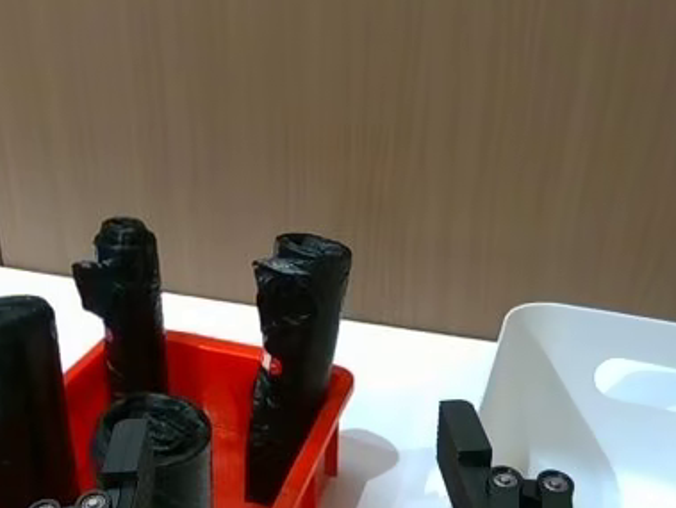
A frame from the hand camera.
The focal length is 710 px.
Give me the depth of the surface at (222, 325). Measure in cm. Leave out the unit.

64.2

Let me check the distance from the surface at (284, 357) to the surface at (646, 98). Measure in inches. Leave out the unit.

12.9

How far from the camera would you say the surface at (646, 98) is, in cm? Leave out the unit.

52.5

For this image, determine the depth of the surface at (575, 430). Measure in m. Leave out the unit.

0.475

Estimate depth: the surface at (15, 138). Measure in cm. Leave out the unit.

66.0

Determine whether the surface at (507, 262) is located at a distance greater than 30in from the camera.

no

